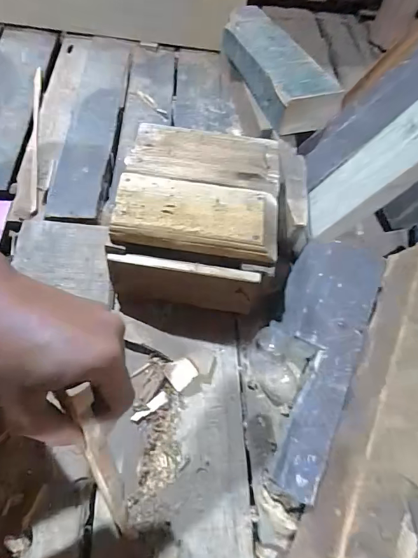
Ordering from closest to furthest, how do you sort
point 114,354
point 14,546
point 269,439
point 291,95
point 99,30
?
point 114,354, point 14,546, point 269,439, point 291,95, point 99,30

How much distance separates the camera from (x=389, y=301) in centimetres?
51.8

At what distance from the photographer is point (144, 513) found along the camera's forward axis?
1.442 feet

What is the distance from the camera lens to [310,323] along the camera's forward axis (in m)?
0.511

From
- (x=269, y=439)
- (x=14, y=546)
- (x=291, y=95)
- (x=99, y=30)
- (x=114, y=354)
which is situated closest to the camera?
(x=114, y=354)

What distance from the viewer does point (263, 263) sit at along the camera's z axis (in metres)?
0.488

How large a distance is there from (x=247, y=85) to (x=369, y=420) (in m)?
0.631

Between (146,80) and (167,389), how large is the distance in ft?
2.182

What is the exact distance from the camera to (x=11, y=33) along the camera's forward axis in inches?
32.20

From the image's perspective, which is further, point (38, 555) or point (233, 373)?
point (233, 373)

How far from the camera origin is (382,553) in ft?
1.276

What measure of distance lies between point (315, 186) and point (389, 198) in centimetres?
12.1

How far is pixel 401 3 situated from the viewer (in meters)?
0.851

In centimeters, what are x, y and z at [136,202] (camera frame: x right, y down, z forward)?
(-9.8, -10.4, 47.8)

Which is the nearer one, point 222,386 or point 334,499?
point 334,499

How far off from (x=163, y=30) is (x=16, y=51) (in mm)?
361

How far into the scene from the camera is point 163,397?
497 millimetres

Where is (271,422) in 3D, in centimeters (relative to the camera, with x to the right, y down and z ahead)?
(7.8, 18.2, 50.2)

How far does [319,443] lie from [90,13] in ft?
3.222

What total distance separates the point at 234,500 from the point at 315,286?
28.6 centimetres

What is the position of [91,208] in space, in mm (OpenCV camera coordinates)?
(-202, -122, 609)

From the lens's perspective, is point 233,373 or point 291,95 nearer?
point 233,373

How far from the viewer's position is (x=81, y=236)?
1.934 ft
